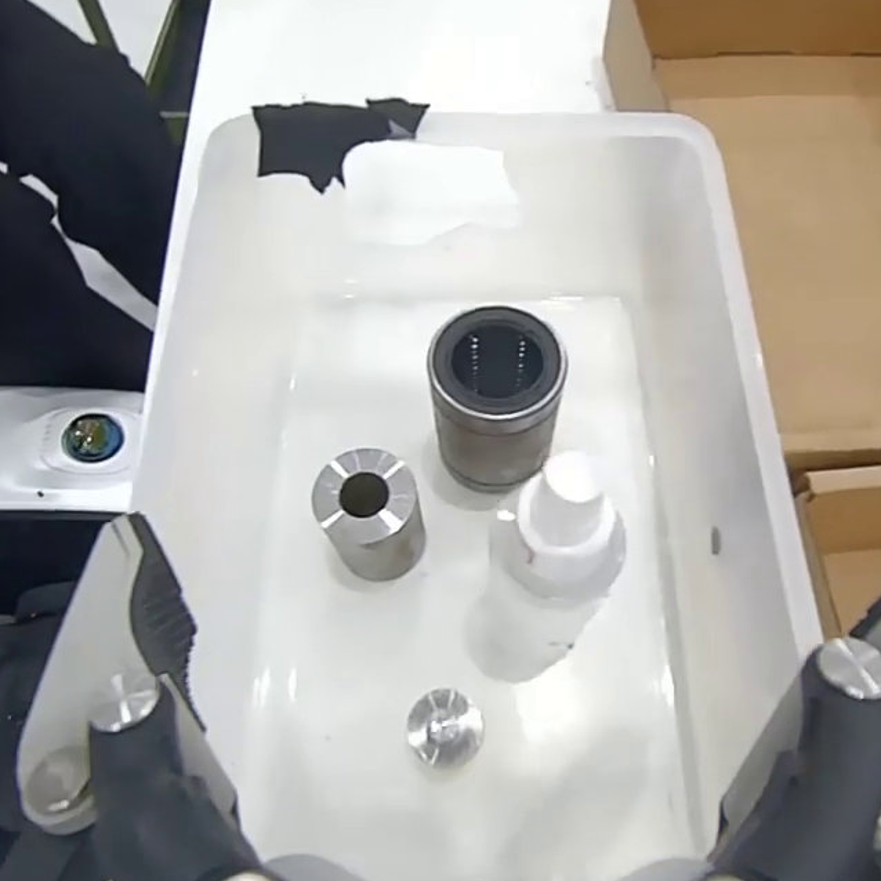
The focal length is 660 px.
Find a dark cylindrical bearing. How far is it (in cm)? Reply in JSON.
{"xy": [495, 361], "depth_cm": 26.7}
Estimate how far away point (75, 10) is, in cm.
131.4
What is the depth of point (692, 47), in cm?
40.7
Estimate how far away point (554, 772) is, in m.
0.250
